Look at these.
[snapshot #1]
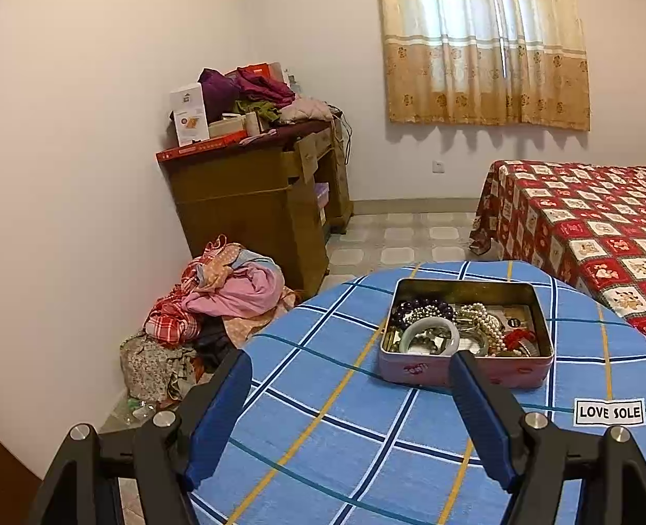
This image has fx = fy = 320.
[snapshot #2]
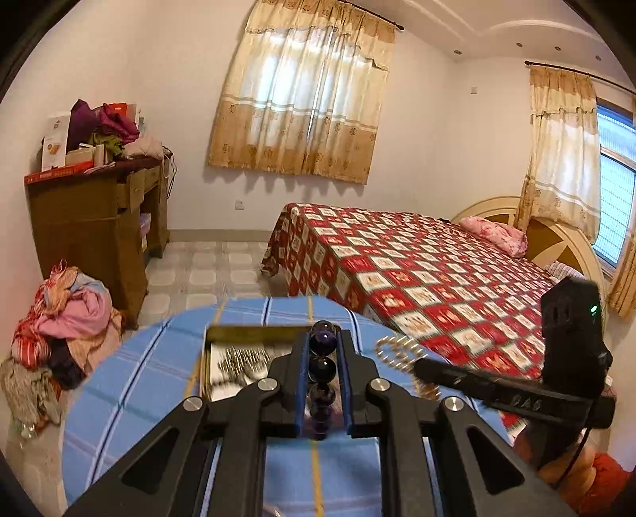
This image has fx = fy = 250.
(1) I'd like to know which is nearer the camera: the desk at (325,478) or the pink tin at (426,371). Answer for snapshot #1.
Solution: the desk
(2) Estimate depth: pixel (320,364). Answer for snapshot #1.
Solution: 38.5 centimeters
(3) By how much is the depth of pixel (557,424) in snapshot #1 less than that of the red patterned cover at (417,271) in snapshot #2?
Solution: 52.1 centimeters
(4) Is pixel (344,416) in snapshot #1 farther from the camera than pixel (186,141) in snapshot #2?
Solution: no
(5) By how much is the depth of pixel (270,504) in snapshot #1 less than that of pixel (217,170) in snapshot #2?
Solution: 160.4 centimeters
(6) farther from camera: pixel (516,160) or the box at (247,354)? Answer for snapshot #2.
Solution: pixel (516,160)
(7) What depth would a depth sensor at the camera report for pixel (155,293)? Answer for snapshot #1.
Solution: 125.0 centimeters
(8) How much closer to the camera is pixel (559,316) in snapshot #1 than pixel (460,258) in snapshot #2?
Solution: 68.6 centimeters
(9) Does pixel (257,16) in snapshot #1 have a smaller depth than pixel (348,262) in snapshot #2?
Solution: no
